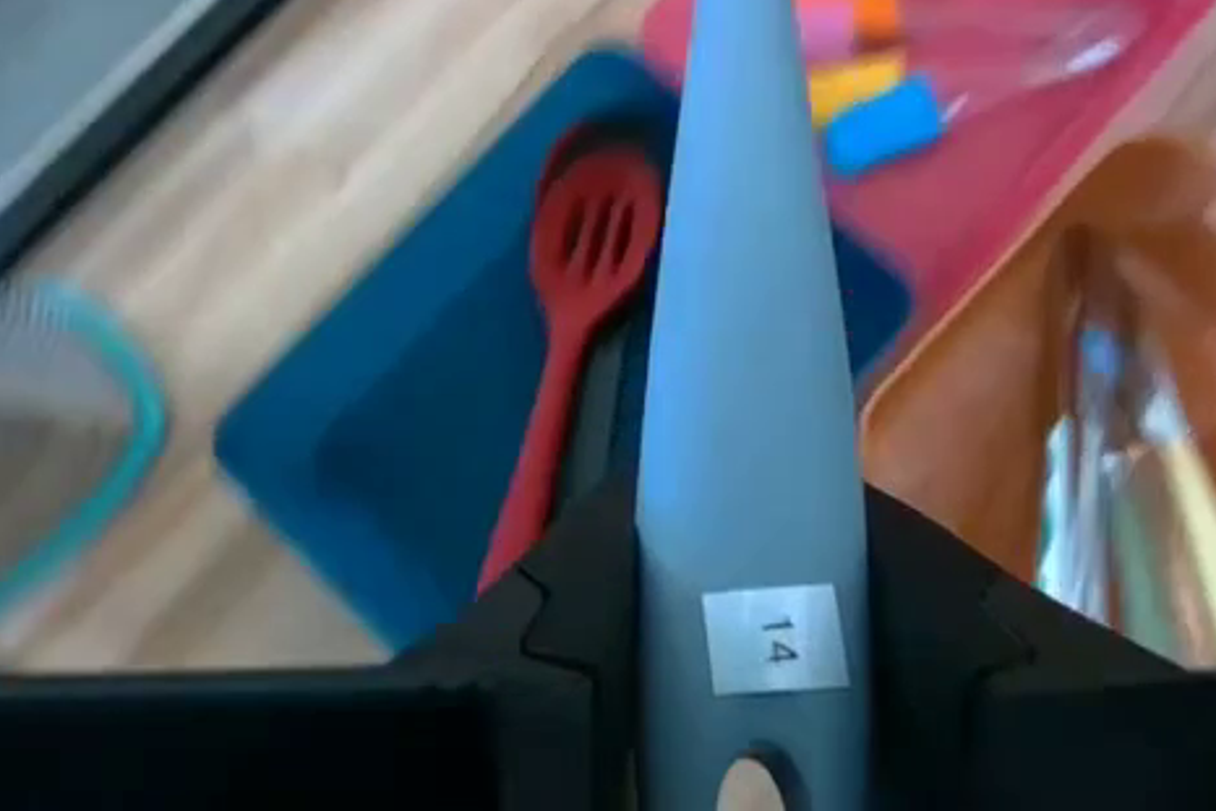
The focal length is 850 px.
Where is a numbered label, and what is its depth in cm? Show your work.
Position in the image: (776, 627)
Edges: (708, 645), (841, 634)
Size in pixels = √((841 − 708)² + (645 − 634)²) = 133 px
Real size ≈ 1.2 cm
Distance = focal length × real size ÷ size in pixels = 850 × 1.2 ÷ 133 = 7.7 cm
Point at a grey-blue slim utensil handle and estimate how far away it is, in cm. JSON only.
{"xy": [752, 507], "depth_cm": 7.8}
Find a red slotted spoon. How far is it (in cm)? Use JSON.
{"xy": [596, 235], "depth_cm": 39.3}
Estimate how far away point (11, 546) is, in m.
0.380
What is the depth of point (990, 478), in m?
0.397
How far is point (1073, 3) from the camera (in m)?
0.439
